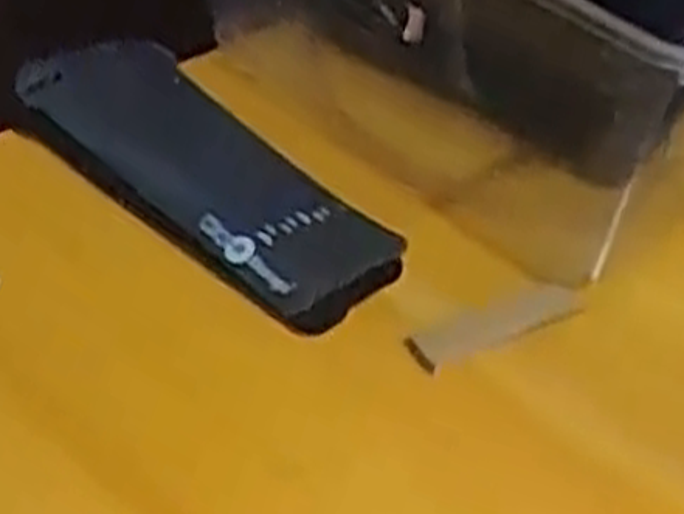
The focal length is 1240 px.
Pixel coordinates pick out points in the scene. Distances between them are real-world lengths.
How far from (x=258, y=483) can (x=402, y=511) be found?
0.054 meters

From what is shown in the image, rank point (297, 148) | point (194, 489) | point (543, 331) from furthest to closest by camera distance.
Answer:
point (297, 148) → point (543, 331) → point (194, 489)

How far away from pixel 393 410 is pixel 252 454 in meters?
0.061

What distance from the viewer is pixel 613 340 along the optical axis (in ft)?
1.798

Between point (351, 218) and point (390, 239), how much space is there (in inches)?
0.80

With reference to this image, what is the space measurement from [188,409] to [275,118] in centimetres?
18.6

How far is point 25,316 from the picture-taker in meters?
0.513

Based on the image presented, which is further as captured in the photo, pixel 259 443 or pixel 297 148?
pixel 297 148

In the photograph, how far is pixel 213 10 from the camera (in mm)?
637

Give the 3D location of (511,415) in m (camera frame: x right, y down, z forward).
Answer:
(0.068, 0.063, 0.494)

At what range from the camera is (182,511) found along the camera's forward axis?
1.450ft

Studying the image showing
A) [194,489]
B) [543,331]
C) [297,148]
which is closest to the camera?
[194,489]

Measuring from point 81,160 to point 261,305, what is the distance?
12.0 centimetres

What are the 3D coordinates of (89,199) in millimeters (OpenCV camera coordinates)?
(-114, -26, 564)

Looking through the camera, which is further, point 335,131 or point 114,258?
point 335,131

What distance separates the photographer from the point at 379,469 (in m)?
0.462

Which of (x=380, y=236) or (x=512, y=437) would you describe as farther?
(x=380, y=236)

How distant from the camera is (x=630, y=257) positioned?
602 mm

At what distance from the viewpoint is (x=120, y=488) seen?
44.6 cm

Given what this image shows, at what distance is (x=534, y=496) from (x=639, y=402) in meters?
0.083

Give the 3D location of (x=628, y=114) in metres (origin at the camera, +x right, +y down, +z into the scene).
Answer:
(0.136, -0.068, 0.587)

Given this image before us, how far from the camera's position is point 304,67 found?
2.135 feet

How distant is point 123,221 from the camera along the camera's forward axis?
1.824ft
